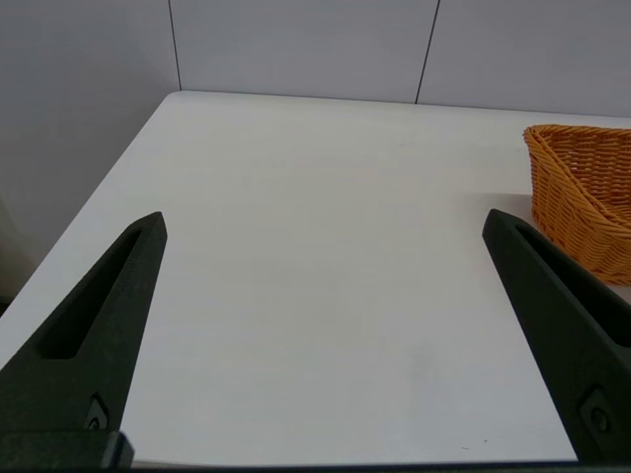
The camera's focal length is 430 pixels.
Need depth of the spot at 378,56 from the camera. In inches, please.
approximately 26.9 in
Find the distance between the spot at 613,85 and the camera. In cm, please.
approximately 71.1 cm
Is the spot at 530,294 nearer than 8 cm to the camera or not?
no
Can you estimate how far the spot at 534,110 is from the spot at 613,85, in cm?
approximately 12.2 cm
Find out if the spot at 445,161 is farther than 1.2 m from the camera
no
